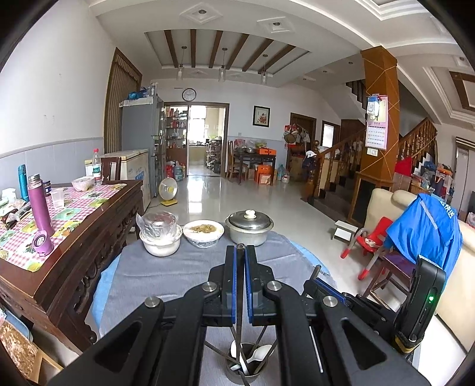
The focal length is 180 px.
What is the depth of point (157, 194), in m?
3.116
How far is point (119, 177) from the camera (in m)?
1.281
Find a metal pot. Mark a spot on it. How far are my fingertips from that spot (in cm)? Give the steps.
Where the fingertips would meet: pixel (236, 251), depth ≈ 13.1 cm
Metal pot: pixel (249, 227), depth ≈ 77.9 cm
Forward = object depth - fingertip depth = 77.9 - 13.1 = 64.8 cm
Right of the fingertips ≈ 5.5 cm
Down from the fingertips ≈ 6.6 cm
Straight-line distance = sqrt(forward^2 + right^2 + down^2) = sqrt(64.8^2 + 5.5^2 + 6.6^2) = 65.4 cm
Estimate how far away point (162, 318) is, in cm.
6.1
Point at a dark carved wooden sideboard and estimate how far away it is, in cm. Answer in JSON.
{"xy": [91, 252], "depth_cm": 45.1}
